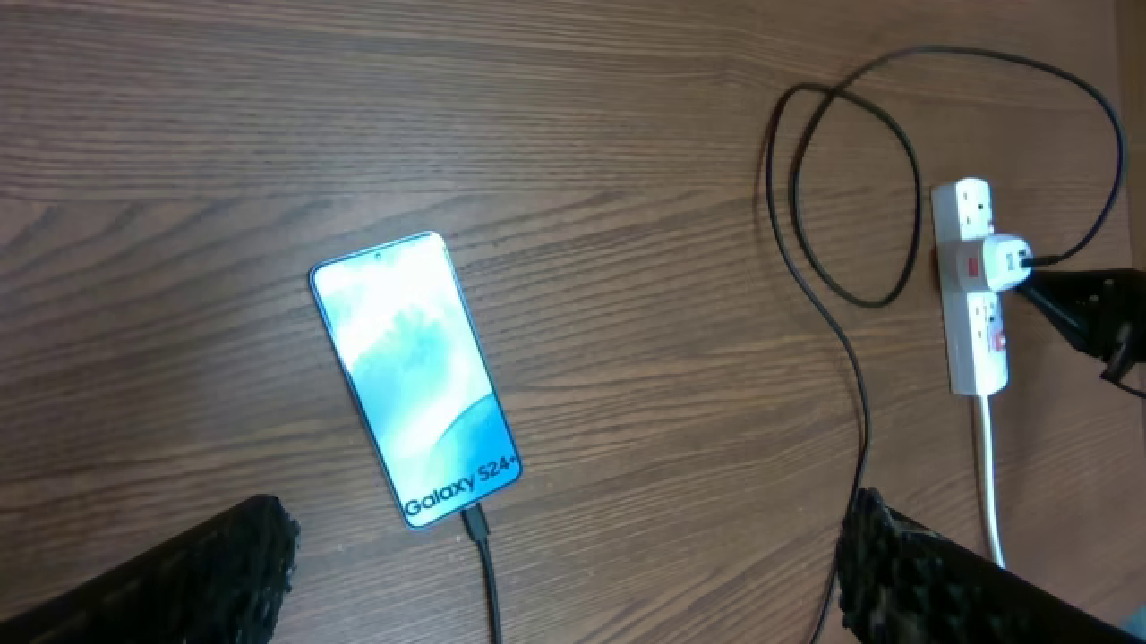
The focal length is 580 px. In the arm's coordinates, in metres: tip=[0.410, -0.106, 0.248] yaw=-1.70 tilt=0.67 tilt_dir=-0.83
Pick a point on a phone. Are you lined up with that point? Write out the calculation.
Phone: pixel (387, 288)
Spot straight below the gripper: (364, 398)
Error right in the image ~ 0.010 m
Error up in the image ~ 0.060 m
Image right, in the arm's axes = (cos(yaw), sin(yaw)) = (cos(-1.70), sin(-1.70)) = (-0.129, -0.992)
Image up, in the arm's axes = (-sin(yaw), cos(yaw)) = (0.992, -0.129)
Move = error right * image right + error up * image up = 0.010 * (-0.129, -0.992) + 0.060 * (0.992, -0.129) = (0.058, -0.018) m
New position = tip + move = (0.410, -0.106) + (0.058, -0.018) = (0.468, -0.124) m
Distance to move = sqrt(0.058**2 + (-0.018)**2) = 0.061 m
Lined up (within 0.02 m)? 0.061 >= 0.02, so no
